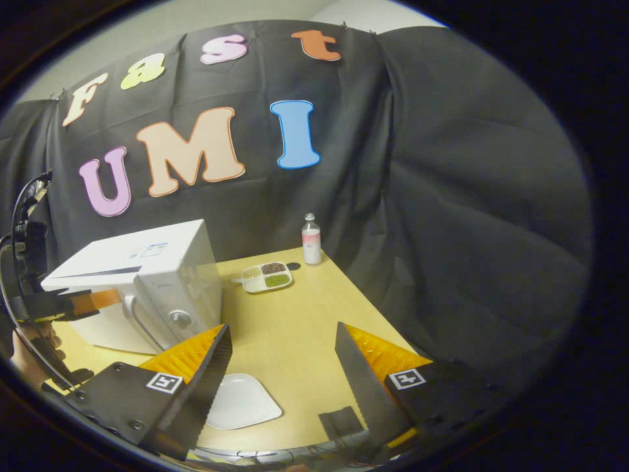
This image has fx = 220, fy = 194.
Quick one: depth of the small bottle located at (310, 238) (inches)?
The depth is 26.8 in.
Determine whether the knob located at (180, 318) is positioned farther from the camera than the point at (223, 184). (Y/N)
N
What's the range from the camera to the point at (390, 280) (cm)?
The depth is 99.9 cm.
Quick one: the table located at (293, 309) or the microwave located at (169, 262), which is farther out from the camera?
It's the table.
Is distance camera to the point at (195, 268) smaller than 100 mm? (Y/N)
N
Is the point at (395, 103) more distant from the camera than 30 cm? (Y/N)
Y
